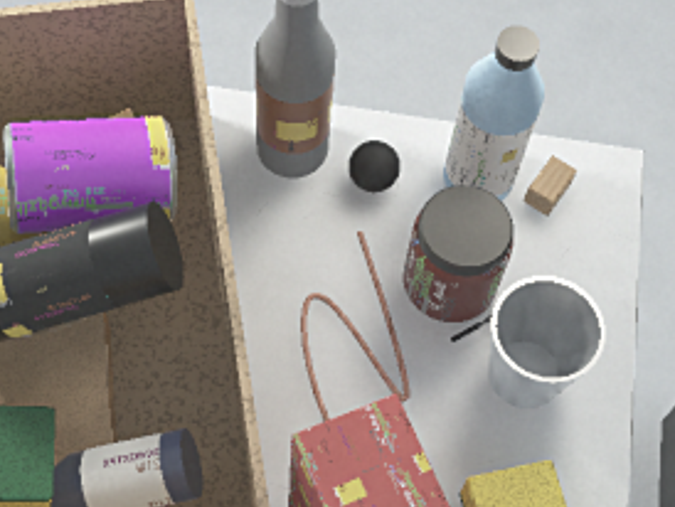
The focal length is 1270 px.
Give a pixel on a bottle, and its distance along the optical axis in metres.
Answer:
(30, 286), 0.808 metres

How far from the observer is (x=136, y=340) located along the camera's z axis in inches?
38.68

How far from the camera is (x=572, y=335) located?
3.127 ft

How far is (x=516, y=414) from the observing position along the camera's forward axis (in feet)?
3.195

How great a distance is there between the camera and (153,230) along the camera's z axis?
2.653ft

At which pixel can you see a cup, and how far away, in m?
(543, 340), 0.988 m

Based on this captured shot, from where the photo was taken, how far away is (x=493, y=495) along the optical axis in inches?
35.63

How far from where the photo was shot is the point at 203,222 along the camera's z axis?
40.52 inches

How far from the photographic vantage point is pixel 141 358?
38.44 inches

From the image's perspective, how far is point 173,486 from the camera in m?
0.837
